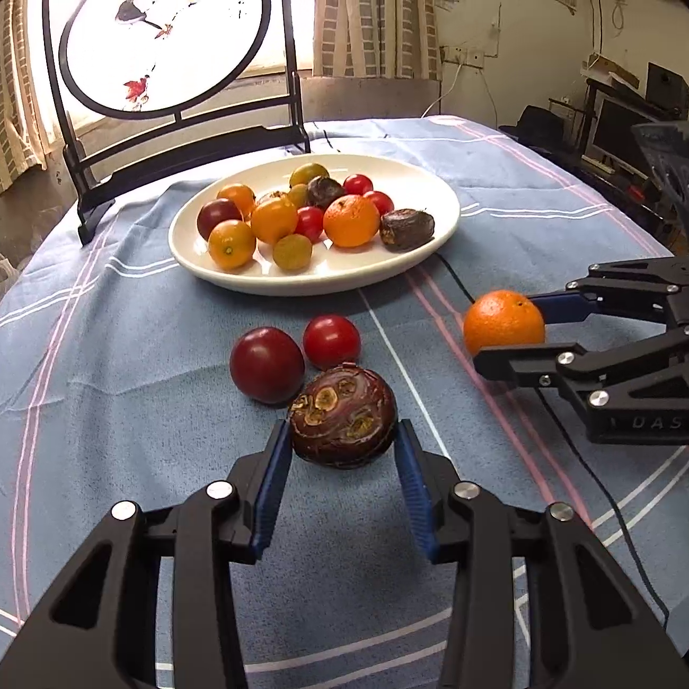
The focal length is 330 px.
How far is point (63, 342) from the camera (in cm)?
20.4
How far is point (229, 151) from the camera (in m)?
0.393
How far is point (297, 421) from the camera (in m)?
0.115
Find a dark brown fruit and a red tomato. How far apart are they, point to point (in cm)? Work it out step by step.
Dark brown fruit: at (342, 420), depth ≈ 10.8 cm
Red tomato: at (330, 338), depth ≈ 16.7 cm
Offset in the image plane ≈ 3.0 cm
Depth offset = 16.7 − 10.8 = 5.9 cm
Straight-line distance = √(offset in the image plane² + depth offset²) = √(3.0² + 5.9²) = 6.6 cm
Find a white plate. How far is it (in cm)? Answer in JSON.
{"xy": [330, 278], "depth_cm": 18.1}
